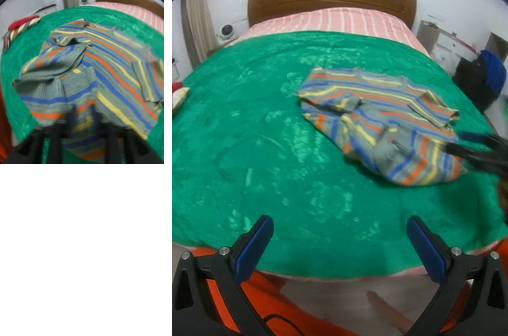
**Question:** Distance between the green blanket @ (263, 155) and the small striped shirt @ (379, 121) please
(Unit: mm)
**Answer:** 203 millimetres

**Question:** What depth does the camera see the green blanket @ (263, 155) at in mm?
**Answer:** 241 millimetres

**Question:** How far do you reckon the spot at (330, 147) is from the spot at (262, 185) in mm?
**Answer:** 122 millimetres

